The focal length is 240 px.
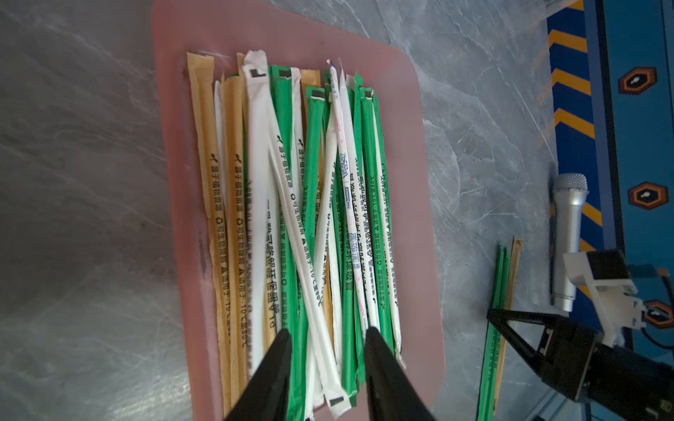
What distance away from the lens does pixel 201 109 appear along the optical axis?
0.149 m

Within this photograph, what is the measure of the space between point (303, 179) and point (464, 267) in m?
0.243

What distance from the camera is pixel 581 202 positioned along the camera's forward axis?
434mm

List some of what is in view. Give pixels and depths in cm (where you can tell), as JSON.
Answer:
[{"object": "box", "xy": [419, 182]}, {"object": "white straw", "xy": [302, 255], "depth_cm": 16.1}, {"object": "straws", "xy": [310, 200], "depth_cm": 17.3}]

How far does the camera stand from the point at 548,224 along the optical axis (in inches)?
17.84

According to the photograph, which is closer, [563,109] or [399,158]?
[399,158]

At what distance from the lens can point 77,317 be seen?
119 millimetres

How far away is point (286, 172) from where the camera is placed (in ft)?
0.522

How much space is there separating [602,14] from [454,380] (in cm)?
74.0

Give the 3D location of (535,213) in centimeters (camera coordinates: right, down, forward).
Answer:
(36.6, 1.0, 42.2)

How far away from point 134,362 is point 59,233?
0.242 ft

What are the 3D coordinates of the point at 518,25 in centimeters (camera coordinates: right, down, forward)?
(34.2, -31.1, 42.9)

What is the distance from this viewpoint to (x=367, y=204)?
0.211 metres

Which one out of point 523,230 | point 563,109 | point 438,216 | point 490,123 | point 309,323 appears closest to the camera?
point 309,323

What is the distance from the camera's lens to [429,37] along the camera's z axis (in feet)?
0.931

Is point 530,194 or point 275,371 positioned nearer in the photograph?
point 275,371

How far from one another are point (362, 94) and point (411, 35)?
12.6 centimetres

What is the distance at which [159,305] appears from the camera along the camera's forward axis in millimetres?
136
